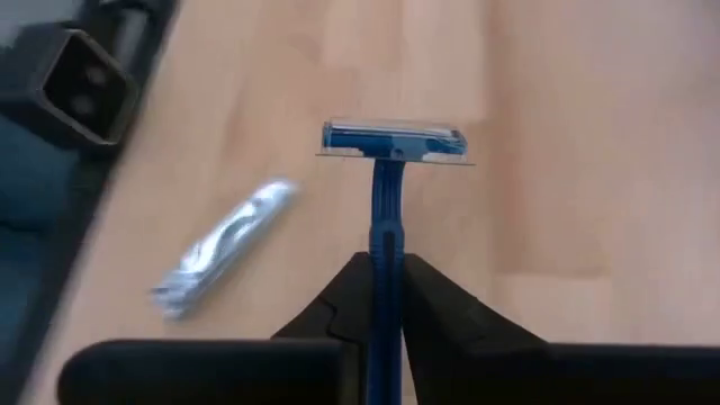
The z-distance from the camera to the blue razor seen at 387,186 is 4.0 inches.
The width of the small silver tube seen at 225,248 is 0.7 inches.
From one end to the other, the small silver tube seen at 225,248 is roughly 3.1 inches.
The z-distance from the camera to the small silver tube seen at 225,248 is 6.4 inches.
